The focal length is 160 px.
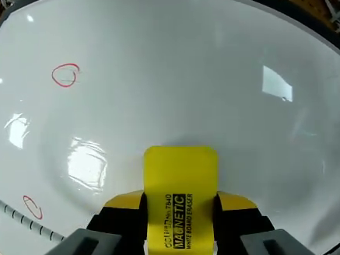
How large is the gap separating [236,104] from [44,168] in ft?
0.67

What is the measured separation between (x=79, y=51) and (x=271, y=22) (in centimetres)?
22.6

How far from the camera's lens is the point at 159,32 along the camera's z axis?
0.14 meters

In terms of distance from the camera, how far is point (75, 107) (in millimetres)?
139

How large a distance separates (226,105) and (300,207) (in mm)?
138

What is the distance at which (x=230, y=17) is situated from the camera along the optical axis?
14.3 centimetres

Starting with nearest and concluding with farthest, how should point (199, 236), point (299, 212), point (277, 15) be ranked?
point (199, 236) → point (299, 212) → point (277, 15)

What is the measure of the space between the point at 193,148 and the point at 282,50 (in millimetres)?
152

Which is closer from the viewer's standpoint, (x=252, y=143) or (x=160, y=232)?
(x=160, y=232)

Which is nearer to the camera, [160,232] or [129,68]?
[160,232]

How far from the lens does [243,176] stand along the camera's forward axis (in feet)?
0.41

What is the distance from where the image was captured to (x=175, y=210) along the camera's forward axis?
3.63 inches

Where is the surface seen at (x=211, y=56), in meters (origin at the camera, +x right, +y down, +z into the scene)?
(0.038, -0.066, 0.138)

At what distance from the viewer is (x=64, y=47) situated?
14.9 cm

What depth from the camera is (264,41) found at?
0.14 metres

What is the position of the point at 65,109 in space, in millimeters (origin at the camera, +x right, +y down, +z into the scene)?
(-104, -16, 139)

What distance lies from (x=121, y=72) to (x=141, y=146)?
7.0 cm

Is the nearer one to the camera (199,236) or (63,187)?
(199,236)

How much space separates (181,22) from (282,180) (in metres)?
0.19

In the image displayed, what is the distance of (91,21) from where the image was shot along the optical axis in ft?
0.50

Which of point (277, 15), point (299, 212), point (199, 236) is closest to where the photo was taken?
point (199, 236)

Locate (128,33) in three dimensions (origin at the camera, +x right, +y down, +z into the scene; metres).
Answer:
(-0.045, -0.097, 0.146)

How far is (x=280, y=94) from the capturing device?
0.431ft
